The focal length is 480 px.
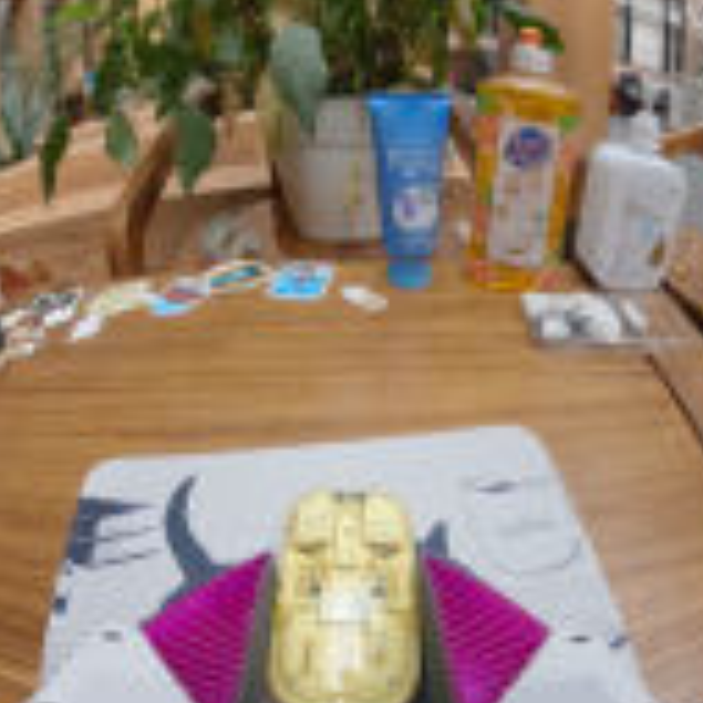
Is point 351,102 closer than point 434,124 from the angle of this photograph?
No

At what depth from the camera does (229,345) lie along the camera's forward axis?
34.1 centimetres

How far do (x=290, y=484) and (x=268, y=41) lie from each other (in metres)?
0.661

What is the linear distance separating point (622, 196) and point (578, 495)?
0.257 meters

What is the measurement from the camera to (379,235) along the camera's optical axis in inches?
33.67

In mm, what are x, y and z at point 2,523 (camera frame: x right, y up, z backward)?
(-202, -96, -213)

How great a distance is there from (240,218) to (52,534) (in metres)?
0.903

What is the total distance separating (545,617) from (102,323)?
386mm

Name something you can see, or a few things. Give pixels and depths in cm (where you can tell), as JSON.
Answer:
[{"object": "white jug", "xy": [633, 196], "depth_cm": 33.9}, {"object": "pale yellow computer mouse", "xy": [345, 606]}, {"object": "orange-yellow bottle", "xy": [528, 174], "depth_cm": 33.3}, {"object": "light grey mouse mat", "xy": [141, 539], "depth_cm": 21.1}, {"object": "blue tube", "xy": [412, 179], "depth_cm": 35.3}, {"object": "long wooden dining table", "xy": [2, 456], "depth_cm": 25.5}]

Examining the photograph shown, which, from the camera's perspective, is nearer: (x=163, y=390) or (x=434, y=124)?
(x=163, y=390)

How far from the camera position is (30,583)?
18.4 cm

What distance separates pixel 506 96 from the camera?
30.6 centimetres

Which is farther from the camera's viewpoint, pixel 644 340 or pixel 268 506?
pixel 644 340

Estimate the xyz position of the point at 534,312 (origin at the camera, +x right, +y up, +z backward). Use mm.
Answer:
(139, 31, -350)

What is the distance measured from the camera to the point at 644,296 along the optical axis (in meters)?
0.384

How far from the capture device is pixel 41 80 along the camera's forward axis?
406.9 cm

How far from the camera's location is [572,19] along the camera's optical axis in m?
1.071

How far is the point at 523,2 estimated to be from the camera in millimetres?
1098
